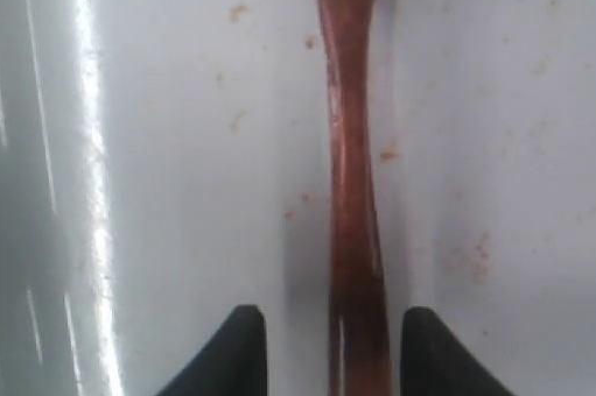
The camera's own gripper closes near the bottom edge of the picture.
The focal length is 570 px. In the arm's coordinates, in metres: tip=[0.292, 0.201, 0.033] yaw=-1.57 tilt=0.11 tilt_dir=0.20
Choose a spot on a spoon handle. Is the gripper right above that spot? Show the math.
Spoon handle: at (350, 384)
Spot straight below the gripper: (330, 327)
Gap right in the picture ≈ 0.005 m
Gap up in the picture ≈ -0.007 m
Picture right, in the arm's axes = (cos(yaw), sin(yaw)) = (cos(-1.57), sin(-1.57)) = (0.001, -1.000)
Picture up, in the arm's axes = (-sin(yaw), cos(yaw)) = (1.000, 0.001)
Move = gap right × picture right + gap up × picture up = 0.005 × (0.001, -1.000) + (-0.007) × (1.000, 0.001) = (-0.007, -0.005) m
New position = tip + move = (0.292, 0.201) + (-0.007, -0.005) = (0.285, 0.196) m
Length of the move = √((-0.007)² + (-0.005)²) = 0.009 m
Lined up (within 0.02 m)? 0.009 < 0.02, so yes
